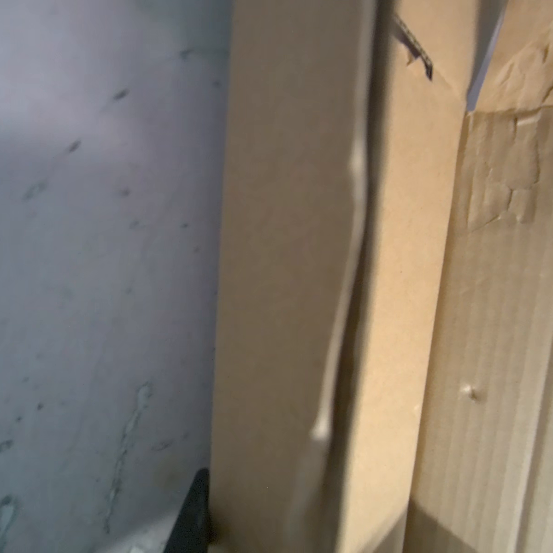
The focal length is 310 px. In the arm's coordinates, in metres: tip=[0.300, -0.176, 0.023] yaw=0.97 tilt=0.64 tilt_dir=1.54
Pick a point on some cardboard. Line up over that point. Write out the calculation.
Cardboard: pixel (453, 348)
Spot straight below the gripper: (209, 457)
Offset right in the picture ≈ 0.087 m
Offset up in the picture ≈ 0.031 m
Picture right, in the arm's axes = (cos(yaw), sin(yaw)) = (cos(0.97), sin(0.97)) = (0.565, 0.825)
Picture up, in the arm's axes = (-sin(yaw), cos(yaw)) = (-0.825, 0.565)
Move = offset right * picture right + offset up * picture up = 0.087 * (0.565, 0.825) + 0.031 * (-0.825, 0.565) = (0.024, 0.089) m
New position = tip + move = (0.300, -0.176) + (0.024, 0.089) = (0.324, -0.087) m
Length of the move = sqrt(0.024^2 + 0.089^2) = 0.092 m
Lined up already (within 0.02 m)? 0.092 >= 0.02, so no
